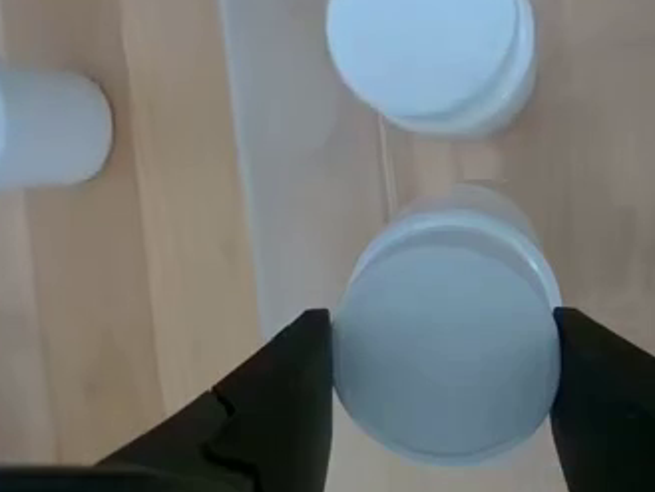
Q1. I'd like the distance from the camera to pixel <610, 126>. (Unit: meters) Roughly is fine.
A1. 0.17 m

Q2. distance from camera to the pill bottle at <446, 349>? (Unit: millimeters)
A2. 95 mm

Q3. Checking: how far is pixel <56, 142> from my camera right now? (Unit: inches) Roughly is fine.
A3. 8 in

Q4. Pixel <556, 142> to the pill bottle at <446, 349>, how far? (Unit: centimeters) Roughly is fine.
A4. 11 cm

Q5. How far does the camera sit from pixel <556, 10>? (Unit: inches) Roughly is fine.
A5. 7 in

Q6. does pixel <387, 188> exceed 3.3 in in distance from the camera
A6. Yes

